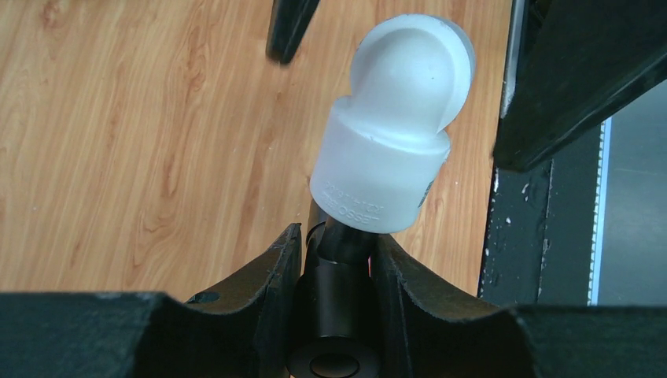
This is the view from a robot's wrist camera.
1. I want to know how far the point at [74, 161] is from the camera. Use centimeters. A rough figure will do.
38 cm
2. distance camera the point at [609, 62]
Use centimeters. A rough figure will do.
9 cm
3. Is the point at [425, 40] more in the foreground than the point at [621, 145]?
Yes
